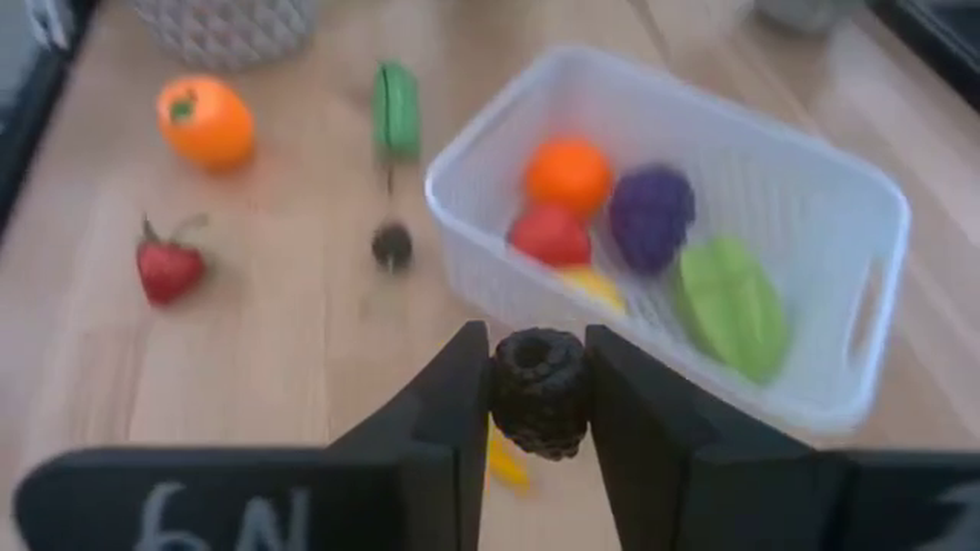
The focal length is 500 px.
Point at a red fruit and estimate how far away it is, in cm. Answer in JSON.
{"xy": [548, 234], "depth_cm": 26.5}
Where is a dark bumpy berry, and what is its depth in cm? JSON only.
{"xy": [542, 392], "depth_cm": 9.0}
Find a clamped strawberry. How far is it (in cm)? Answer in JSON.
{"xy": [172, 267], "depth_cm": 26.5}
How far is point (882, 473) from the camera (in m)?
0.036
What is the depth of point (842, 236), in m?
0.257
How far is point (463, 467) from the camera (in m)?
0.062
